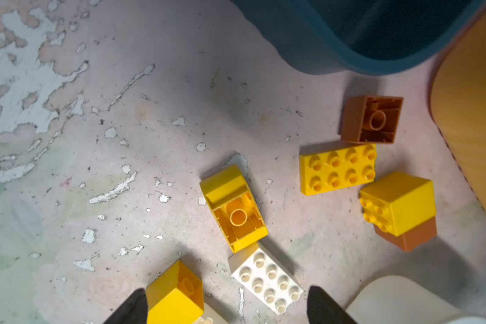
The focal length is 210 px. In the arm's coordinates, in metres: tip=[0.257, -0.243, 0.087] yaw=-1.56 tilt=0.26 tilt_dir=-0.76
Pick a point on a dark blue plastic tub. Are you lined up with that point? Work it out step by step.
Dark blue plastic tub: at (321, 41)
Going straight down, the gripper lands at: (207, 211)
Offset right in the picture ≈ 0.047 m
Offset up in the picture ≈ 0.102 m
Picture right, in the arm's axes = (cos(yaw), sin(yaw)) = (cos(-1.56), sin(-1.56)) = (0.011, -1.000)
Picture up, in the arm's axes = (-sin(yaw), cos(yaw)) = (1.000, 0.011)
Move = offset right · picture right + offset up · picture up = 0.047 · (0.011, -1.000) + 0.102 · (1.000, 0.011) = (0.103, -0.046) m
Goal = tip + move = (0.257, -0.243) + (0.103, -0.046) = (0.360, -0.289) m
Length of the move = √(0.103² + (-0.046)²) = 0.113 m
Lined up (within 0.02 m)? 0.113 ≥ 0.02, so no
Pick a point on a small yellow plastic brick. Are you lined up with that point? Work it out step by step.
Small yellow plastic brick: at (174, 301)
Going straight down, the gripper lands at: (207, 211)
Offset right in the picture ≈ -0.029 m
Offset up in the picture ≈ -0.052 m
Picture right, in the arm's axes = (cos(yaw), sin(yaw)) = (cos(-1.56), sin(-1.56)) = (0.011, -1.000)
Picture up, in the arm's axes = (-sin(yaw), cos(yaw)) = (1.000, 0.011)
Move = offset right · picture right + offset up · picture up = -0.029 · (0.011, -1.000) + (-0.052) · (1.000, 0.011) = (-0.052, 0.028) m
Goal = tip + move = (0.257, -0.243) + (-0.052, 0.028) = (0.205, -0.215) m
Length of the move = √((-0.052)² + 0.028²) = 0.059 m
Lined up (within 0.02 m)? 0.059 ≥ 0.02, so no
